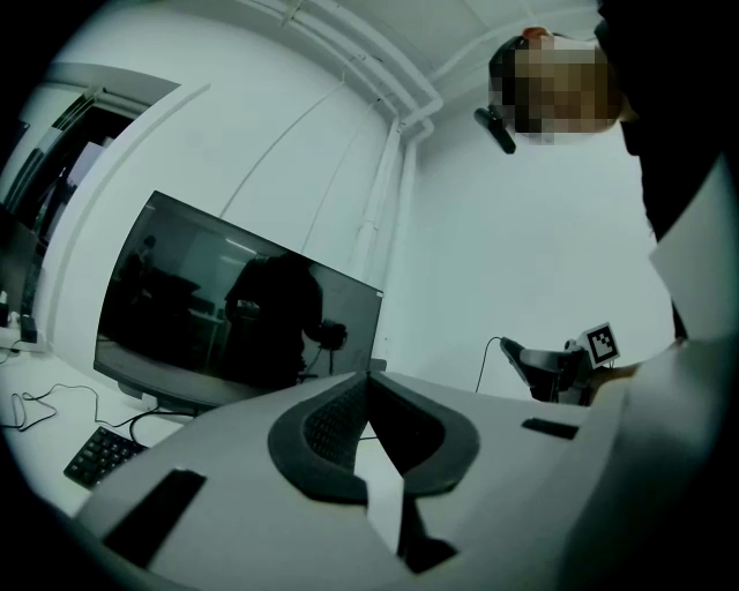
### camera-to-point at column 349, row 253 minus camera-to-dark flat monitor at column 231, row 312 (centimeters)? Number only.
48.4

### Out of the point at column 314, row 230 and the point at column 471, row 186, which one is the farther away?
point at column 471, row 186

### Say the depth of the point at column 450, row 195. Answer in centimeters. Number only.
107.0

### What distance separates the point at column 498, row 238 from the camera (centimeters)? Number only.
75.0

### For this image, determine the depth of the point at column 400, row 304. Answer in centimeters. Number only.
96.2

### distance from the point at column 400, row 304 to the dark flat monitor at column 231, row 312 (centimeters)? Number only.
80.9

